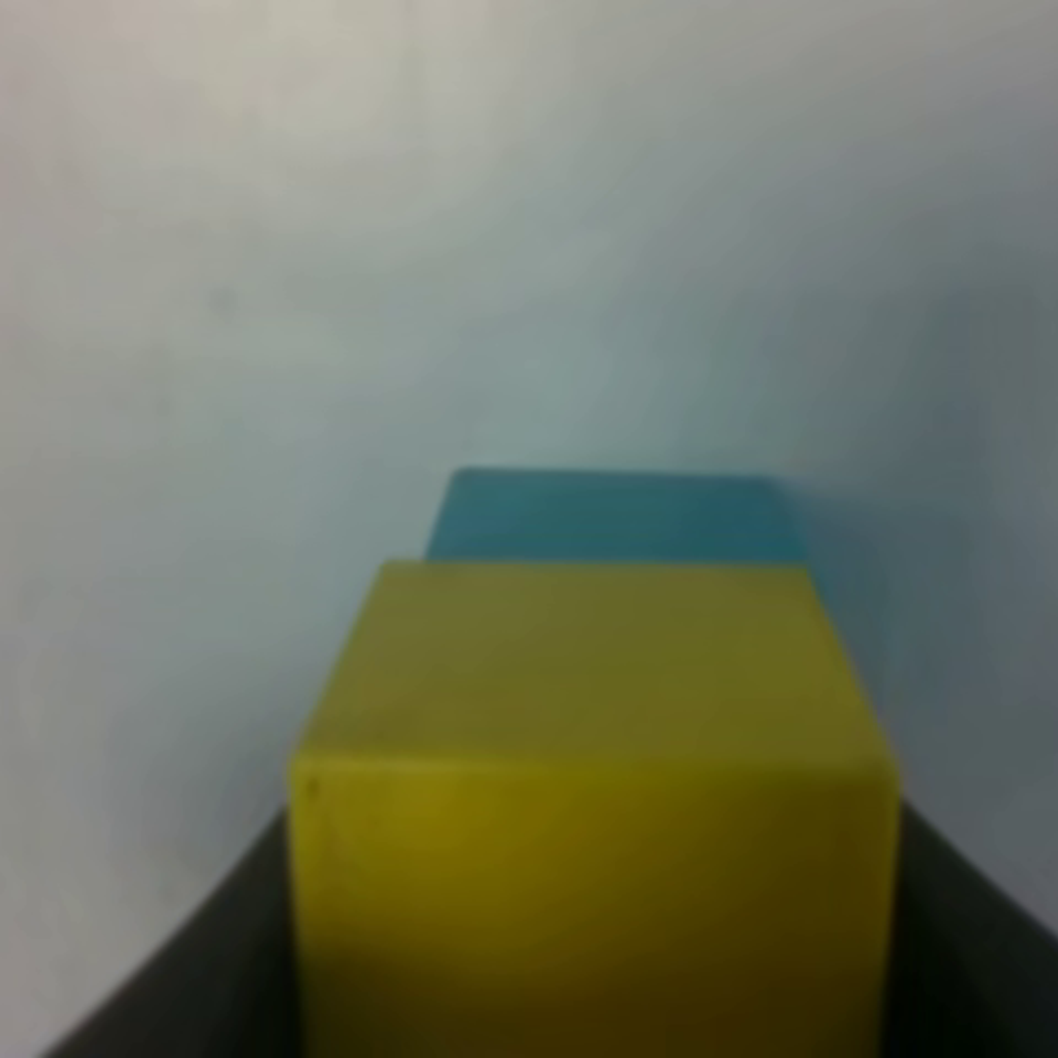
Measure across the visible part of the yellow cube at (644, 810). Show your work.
Actual size ~ 4.3 cm
Edges: (292, 810), (898, 810)
Size in pixels = 898 - 292 = 606 px
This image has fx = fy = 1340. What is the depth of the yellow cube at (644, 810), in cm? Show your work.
Depth = focal length * actual size / size in pixels = 1340 * 4.3 / 606 = 9.5 cm
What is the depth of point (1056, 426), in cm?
16.6
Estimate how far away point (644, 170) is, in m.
0.158
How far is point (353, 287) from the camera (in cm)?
16.2
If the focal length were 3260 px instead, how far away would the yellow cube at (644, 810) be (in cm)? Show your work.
Depth = focal length * actual size / size in pixels = 3260 * 4.3 / 606 = 23.1 cm
